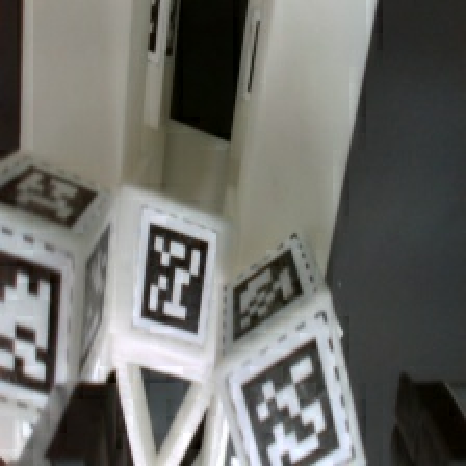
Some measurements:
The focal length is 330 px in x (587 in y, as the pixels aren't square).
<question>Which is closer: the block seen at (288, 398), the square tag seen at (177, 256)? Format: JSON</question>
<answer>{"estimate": "block"}</answer>
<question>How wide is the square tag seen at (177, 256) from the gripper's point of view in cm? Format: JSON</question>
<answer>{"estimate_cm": 2.4}</answer>
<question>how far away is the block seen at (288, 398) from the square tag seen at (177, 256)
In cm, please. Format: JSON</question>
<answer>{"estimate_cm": 4.6}</answer>
